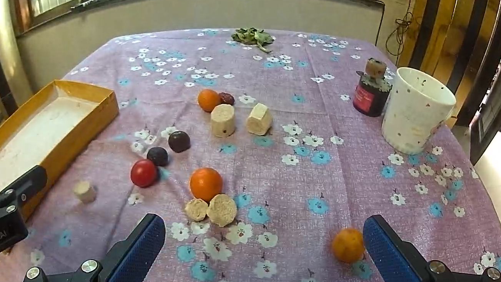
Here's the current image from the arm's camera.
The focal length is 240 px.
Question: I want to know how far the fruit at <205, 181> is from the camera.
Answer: approximately 22.7 cm

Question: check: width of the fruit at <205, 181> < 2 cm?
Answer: no

